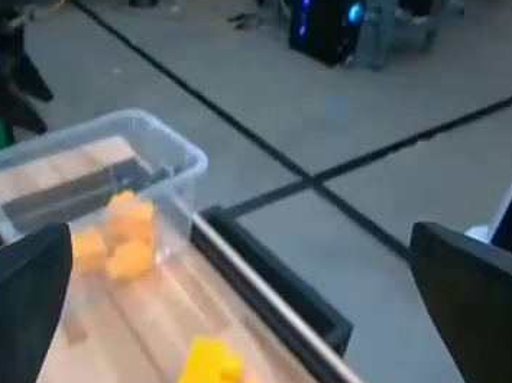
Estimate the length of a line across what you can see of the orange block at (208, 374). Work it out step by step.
Actual size ≈ 5.9 cm
Edges: (184, 368), (237, 381)
Size in the image = √((237 − 184)² + (381 − 368)²) = 55 px
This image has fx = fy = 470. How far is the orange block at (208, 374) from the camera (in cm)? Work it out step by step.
Depth = focal length × actual size / size in the image = 470 × 5.9 / 55 = 50.4 cm
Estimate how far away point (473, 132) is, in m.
2.63
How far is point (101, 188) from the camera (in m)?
0.75
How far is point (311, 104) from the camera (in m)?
2.86
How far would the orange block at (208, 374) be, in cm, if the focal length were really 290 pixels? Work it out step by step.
Depth = focal length × actual size / size in the image = 290 × 5.9 / 55 = 31.1 cm
